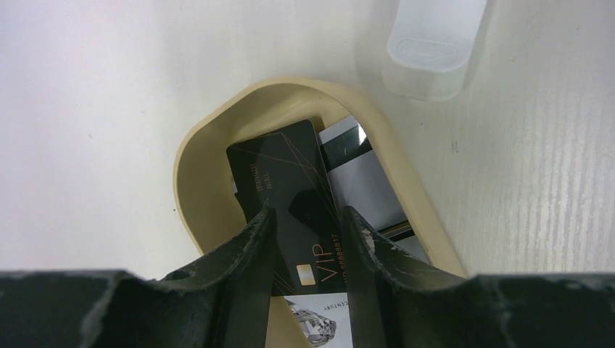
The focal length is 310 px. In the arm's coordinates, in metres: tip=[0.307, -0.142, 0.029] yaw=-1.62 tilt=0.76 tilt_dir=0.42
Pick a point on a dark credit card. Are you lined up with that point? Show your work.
Dark credit card: at (274, 159)
Going straight down, the gripper lands at: (308, 214)
Gap right in the picture: about -0.017 m
Gap up in the picture: about 0.025 m
Picture right, in the arm's axes = (cos(yaw), sin(yaw)) = (cos(-1.62), sin(-1.62)) = (-0.049, -0.999)
Picture up, in the arm's axes = (-sin(yaw), cos(yaw)) = (0.999, -0.049)
Move = gap right * picture right + gap up * picture up = -0.017 * (-0.049, -0.999) + 0.025 * (0.999, -0.049) = (0.026, 0.016) m
New position = tip + move = (0.307, -0.142) + (0.026, 0.016) = (0.333, -0.126) m
Length of the move = sqrt(0.026^2 + 0.016^2) = 0.031 m
Lined up (within 0.02 m)? 0.031 >= 0.02, so no
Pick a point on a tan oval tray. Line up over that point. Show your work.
Tan oval tray: at (283, 101)
Going straight down, the gripper lands at: (308, 214)
Gap right in the picture: about -0.015 m
Gap up in the picture: about 0.052 m
Picture right, in the arm's axes = (cos(yaw), sin(yaw)) = (cos(-1.62), sin(-1.62)) = (-0.049, -0.999)
Picture up, in the arm's axes = (-sin(yaw), cos(yaw)) = (0.999, -0.049)
Move = gap right * picture right + gap up * picture up = -0.015 * (-0.049, -0.999) + 0.052 * (0.999, -0.049) = (0.053, 0.012) m
New position = tip + move = (0.307, -0.142) + (0.053, 0.012) = (0.360, -0.130) m
Length of the move = sqrt(0.053^2 + 0.012^2) = 0.054 m
Already lined up (within 0.02 m)? 0.054 >= 0.02, so no
